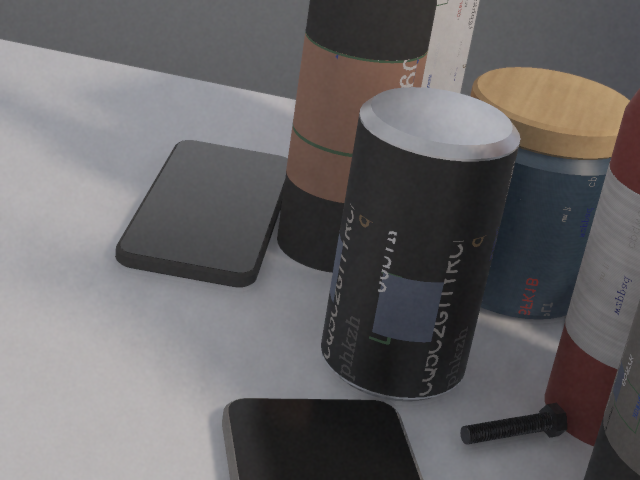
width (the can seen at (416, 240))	64 millimetres
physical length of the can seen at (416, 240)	133 millimetres
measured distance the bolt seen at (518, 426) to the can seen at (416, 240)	92 millimetres
